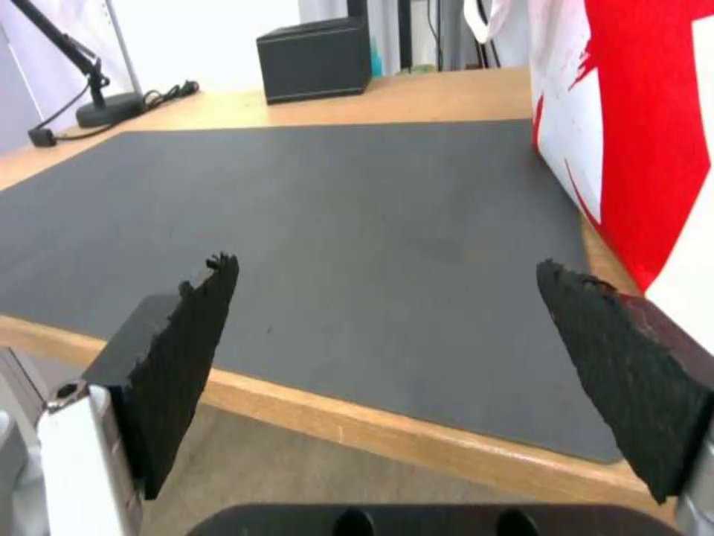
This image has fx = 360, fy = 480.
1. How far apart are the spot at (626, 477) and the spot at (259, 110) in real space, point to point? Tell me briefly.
Somewhere around 27.4 in.
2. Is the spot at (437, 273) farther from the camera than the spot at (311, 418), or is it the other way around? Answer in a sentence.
It's the spot at (437, 273).
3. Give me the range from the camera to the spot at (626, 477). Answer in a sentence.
It's 6.3 in away.
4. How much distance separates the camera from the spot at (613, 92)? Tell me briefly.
7.8 in, roughly.
